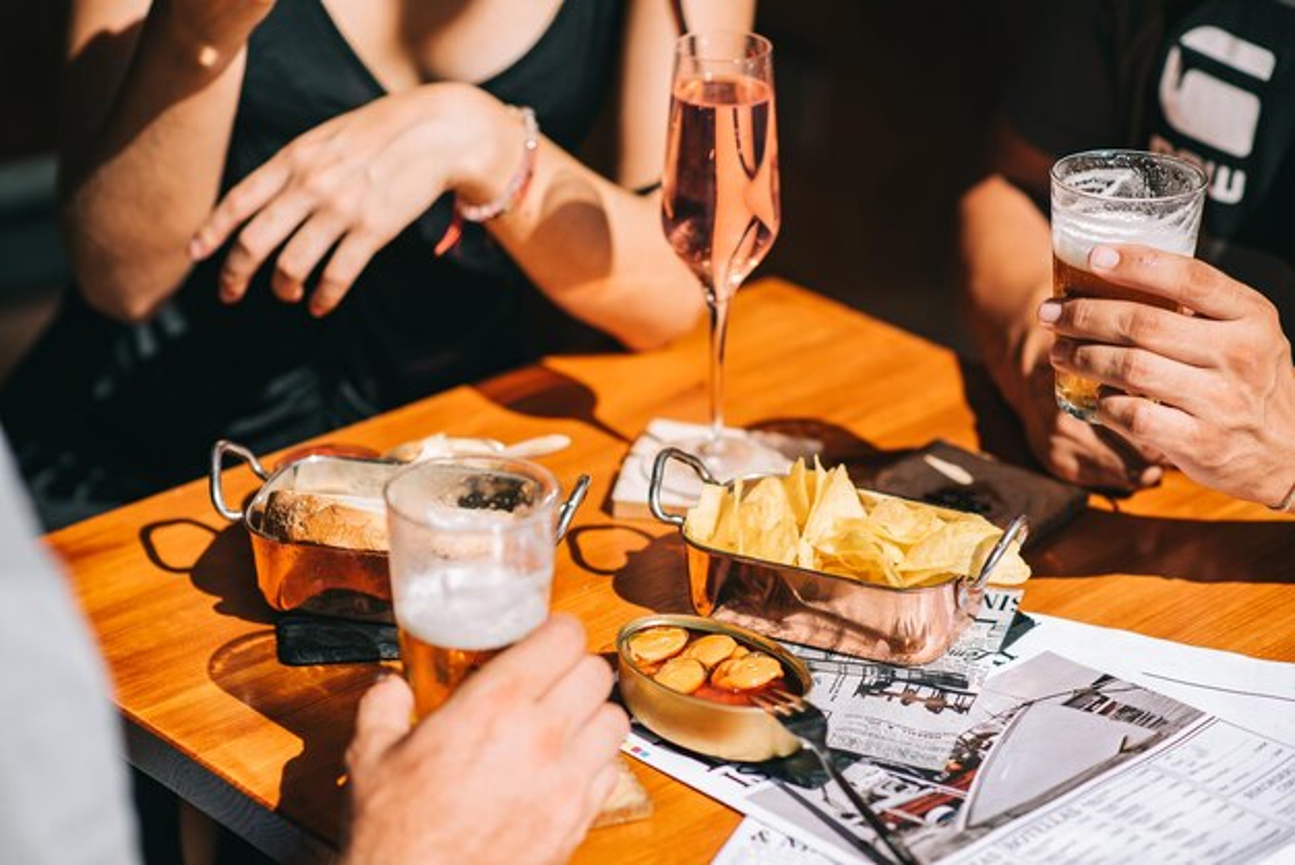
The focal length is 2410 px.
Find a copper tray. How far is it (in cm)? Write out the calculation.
Position in the image: (818, 597)
Opposite edges: (652, 514), (950, 642)
Size in the image = sqrt((950 - 652)^2 + (642 - 514)^2) = 324 px
True size ≈ 14.1 cm
Distance = focal length * true size / size in the image = 2410 * 14.1 / 324 = 104.9 cm
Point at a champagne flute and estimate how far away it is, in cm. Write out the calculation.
Position in the image: (720, 195)
Opposite edges: (720, 34), (725, 476)
Size in the image = sqrt((725 - 720)^2 + (476 - 34)^2) = 442 px
True size ≈ 21.8 cm
Distance = focal length * true size / size in the image = 2410 * 21.8 / 442 = 118.9 cm
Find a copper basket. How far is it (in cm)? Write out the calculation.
Position in the image: (329, 563)
Opposite edges: (214, 505), (561, 539)
Size in the image = sqrt((561 - 214)^2 + (539 - 505)^2) = 349 px
True size ≈ 15.7 cm
Distance = focal length * true size / size in the image = 2410 * 15.7 / 349 = 108.4 cm
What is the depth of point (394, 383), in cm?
158.4
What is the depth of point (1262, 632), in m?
1.113
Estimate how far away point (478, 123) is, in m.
1.291
